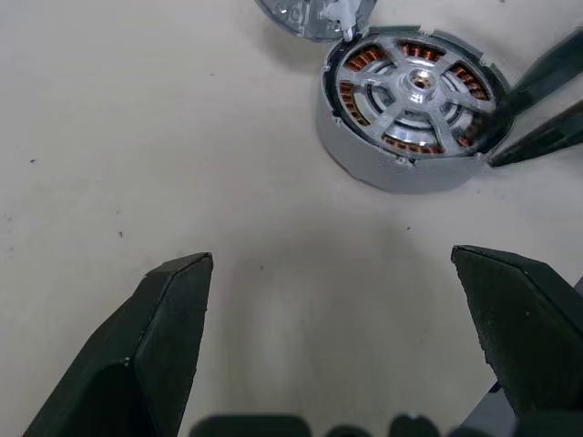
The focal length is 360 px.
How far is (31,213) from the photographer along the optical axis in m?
0.16

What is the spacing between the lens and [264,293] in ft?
0.49

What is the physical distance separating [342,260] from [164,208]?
8.4 cm

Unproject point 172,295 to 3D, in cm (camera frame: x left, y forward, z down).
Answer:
(2.5, 7.5, 1.5)

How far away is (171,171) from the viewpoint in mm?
174

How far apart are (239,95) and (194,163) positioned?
0.05 meters

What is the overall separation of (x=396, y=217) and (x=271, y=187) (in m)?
0.06

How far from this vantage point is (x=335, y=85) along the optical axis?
17.2cm

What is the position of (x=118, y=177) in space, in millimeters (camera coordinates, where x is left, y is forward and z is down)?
(83, 171, -22)

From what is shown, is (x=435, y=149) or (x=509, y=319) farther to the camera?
(x=435, y=149)

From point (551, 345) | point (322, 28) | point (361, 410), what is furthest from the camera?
point (322, 28)

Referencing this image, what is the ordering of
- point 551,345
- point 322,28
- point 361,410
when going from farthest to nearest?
1. point 322,28
2. point 361,410
3. point 551,345

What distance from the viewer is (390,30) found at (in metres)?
0.19

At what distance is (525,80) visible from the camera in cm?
15.4

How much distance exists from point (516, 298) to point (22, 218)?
0.611ft

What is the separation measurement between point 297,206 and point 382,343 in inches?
2.76

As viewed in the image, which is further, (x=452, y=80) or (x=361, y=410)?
(x=452, y=80)

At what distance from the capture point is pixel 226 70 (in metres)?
0.20

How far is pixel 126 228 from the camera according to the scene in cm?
15.9

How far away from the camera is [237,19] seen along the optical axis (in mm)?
222

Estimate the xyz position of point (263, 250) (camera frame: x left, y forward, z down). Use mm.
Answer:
(13, 159, 12)

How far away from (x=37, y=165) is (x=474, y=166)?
20.4cm

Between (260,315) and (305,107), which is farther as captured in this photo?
(305,107)
